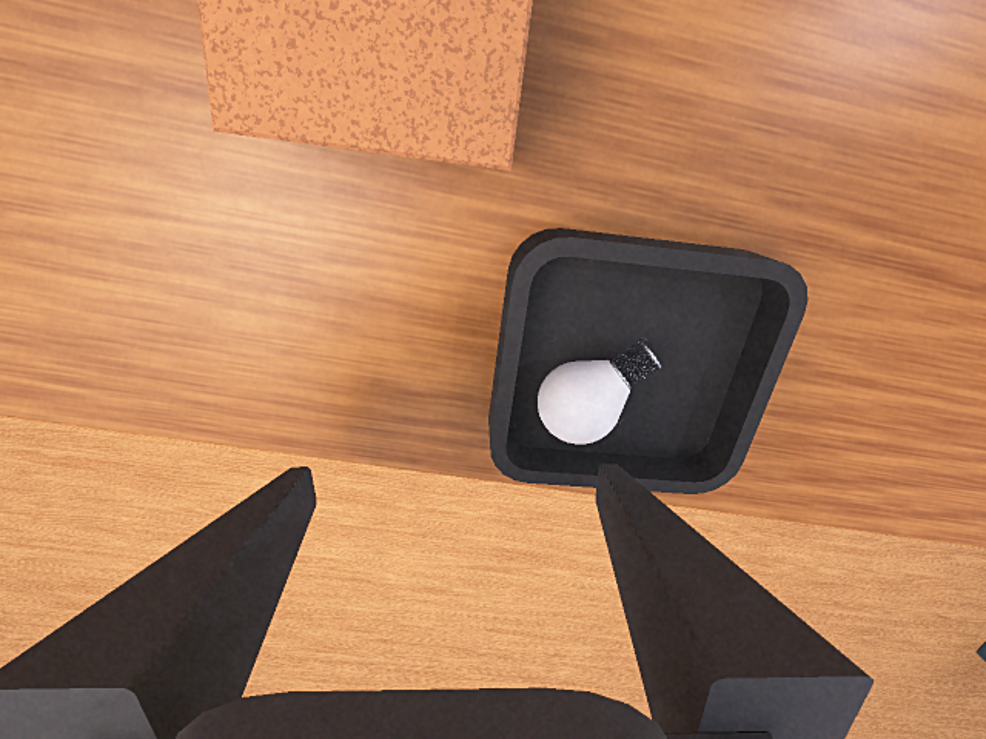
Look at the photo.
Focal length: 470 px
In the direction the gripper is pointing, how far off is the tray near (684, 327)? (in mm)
The fingertips would draw level with the tray near (684, 327) after a forward move of 24 millimetres.
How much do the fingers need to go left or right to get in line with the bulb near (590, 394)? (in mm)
The sideways correction needed to align the end effector with the bulb near (590, 394) is 42 millimetres right.
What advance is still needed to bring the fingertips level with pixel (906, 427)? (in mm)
Along the gripper's pointing direction, pixel (906, 427) lies ahead of the fingertips by 30 millimetres.
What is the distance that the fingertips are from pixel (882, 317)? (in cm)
Straight-line range from the fingertips to pixel (882, 317): 15.9 centimetres.
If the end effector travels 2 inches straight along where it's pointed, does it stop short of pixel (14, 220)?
No
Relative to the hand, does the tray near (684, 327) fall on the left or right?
The lateral correction needed for the tray near (684, 327) is to the right.
